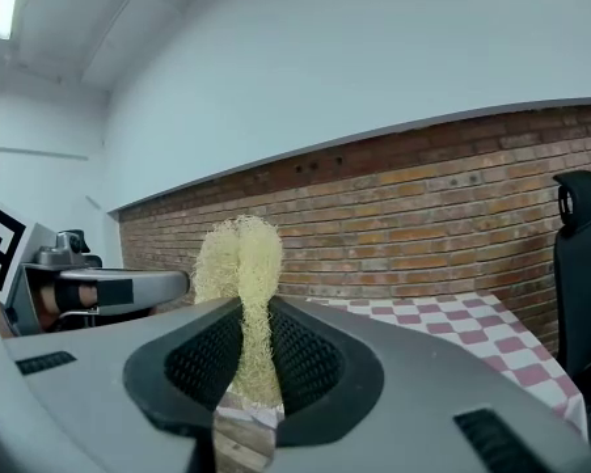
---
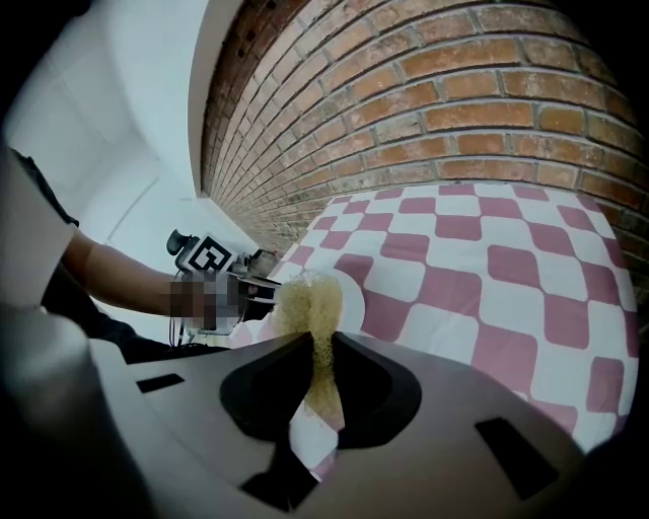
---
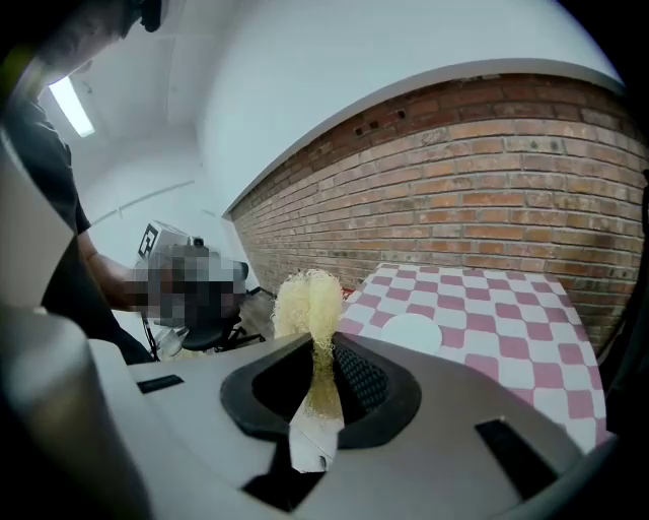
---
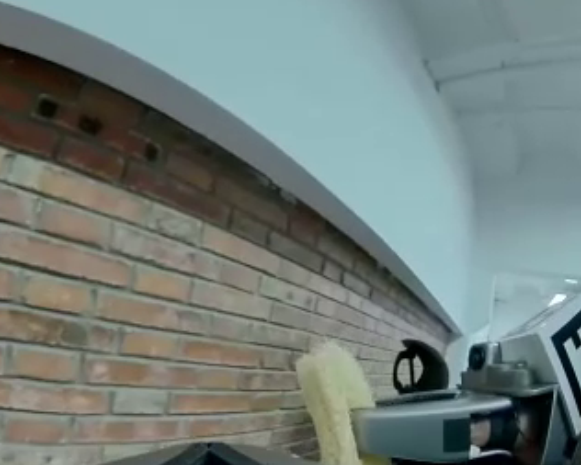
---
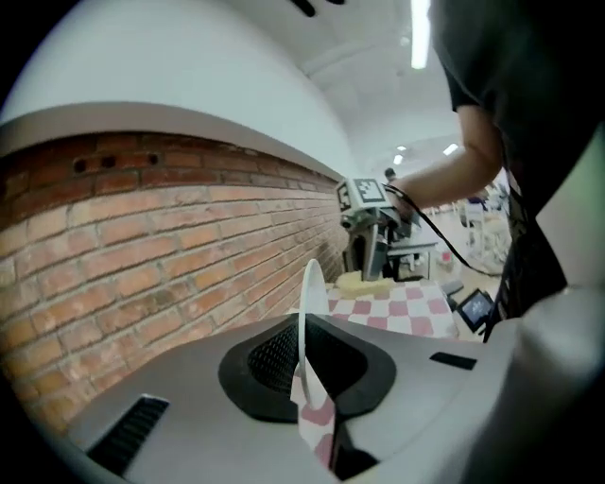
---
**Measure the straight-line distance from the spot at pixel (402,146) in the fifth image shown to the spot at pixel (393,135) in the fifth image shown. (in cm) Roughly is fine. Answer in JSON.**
{"value_cm": 28}

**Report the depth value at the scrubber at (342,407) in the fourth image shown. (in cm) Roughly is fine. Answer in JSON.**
{"value_cm": 14}

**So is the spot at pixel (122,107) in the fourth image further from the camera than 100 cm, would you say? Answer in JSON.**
{"value": false}

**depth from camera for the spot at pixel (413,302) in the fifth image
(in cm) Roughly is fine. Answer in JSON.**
{"value_cm": 40}

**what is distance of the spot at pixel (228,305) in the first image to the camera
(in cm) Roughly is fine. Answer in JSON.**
{"value_cm": 10}

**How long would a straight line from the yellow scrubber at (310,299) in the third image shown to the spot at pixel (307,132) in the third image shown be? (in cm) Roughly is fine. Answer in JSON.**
{"value_cm": 74}

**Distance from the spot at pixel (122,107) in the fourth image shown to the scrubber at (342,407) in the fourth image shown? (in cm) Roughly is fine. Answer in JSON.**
{"value_cm": 55}

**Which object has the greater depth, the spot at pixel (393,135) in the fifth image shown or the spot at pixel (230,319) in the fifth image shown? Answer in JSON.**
{"value": "spot at pixel (393,135) in the fifth image shown"}

